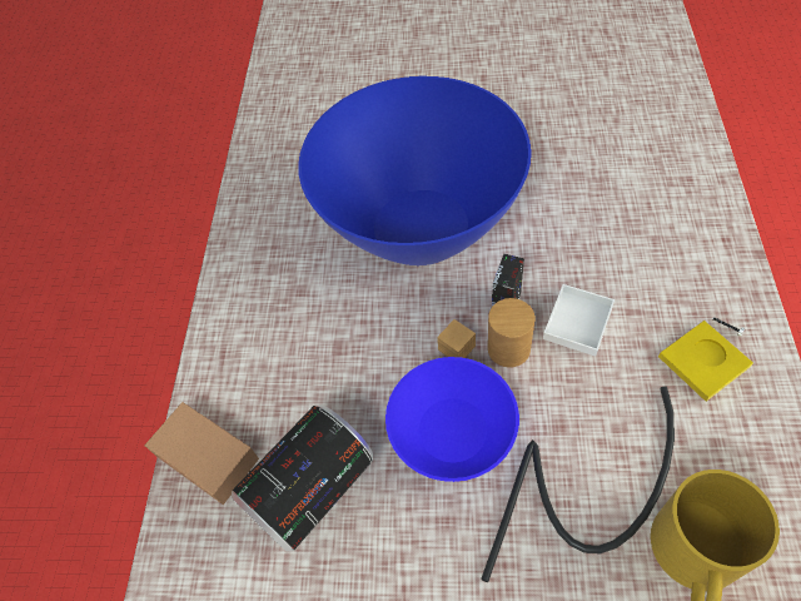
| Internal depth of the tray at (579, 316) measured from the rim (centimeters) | 1 |
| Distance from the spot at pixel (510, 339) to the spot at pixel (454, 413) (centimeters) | 9 |
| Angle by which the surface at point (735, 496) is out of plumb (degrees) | 0 |
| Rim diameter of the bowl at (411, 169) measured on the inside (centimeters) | 23 |
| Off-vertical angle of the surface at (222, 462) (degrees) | 90 |
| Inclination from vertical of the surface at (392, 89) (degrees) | 15 |
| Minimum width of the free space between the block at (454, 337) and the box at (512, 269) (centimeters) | 4 |
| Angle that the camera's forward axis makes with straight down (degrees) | 33 |
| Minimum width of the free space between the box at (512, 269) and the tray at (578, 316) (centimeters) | 4 |
